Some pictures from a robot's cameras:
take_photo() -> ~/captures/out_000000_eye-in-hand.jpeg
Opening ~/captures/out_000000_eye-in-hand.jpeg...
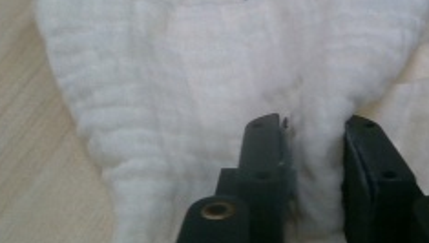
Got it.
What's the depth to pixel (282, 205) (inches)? 2.9
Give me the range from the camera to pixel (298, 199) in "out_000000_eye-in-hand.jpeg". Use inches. 3.7
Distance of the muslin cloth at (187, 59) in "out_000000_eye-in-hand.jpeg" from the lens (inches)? 4.8
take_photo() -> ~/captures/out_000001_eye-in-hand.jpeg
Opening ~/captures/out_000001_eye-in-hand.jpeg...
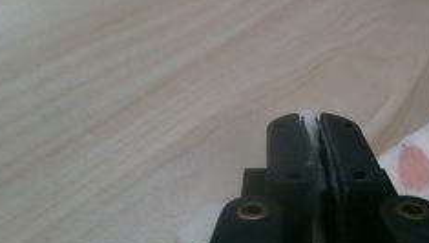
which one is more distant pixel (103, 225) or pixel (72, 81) pixel (72, 81)
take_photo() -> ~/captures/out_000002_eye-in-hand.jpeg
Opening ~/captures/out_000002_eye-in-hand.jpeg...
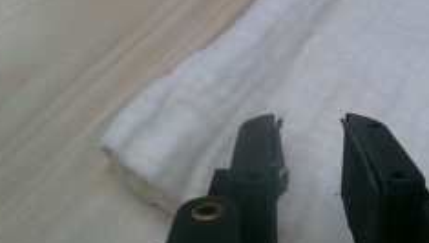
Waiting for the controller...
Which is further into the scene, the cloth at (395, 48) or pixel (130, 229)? cloth at (395, 48)
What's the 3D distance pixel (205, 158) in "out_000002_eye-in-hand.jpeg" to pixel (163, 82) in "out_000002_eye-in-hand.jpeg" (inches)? 1.5
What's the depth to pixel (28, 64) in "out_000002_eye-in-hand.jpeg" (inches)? 6.1
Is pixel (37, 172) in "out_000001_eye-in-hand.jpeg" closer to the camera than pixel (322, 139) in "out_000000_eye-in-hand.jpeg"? No
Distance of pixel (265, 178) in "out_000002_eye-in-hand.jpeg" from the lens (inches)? 3.0
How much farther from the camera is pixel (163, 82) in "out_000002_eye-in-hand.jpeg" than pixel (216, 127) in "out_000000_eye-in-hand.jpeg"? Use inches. 1.7
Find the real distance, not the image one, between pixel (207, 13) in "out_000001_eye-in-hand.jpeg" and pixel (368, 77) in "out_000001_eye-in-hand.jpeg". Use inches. 2.8
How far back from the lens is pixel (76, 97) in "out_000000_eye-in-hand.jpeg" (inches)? 4.3
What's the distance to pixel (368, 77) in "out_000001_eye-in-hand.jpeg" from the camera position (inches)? 6.2
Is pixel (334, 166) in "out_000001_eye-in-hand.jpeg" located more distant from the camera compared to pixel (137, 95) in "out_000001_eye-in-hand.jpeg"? No
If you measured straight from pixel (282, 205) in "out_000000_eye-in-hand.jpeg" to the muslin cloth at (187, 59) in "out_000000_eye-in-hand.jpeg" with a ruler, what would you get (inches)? 2.5
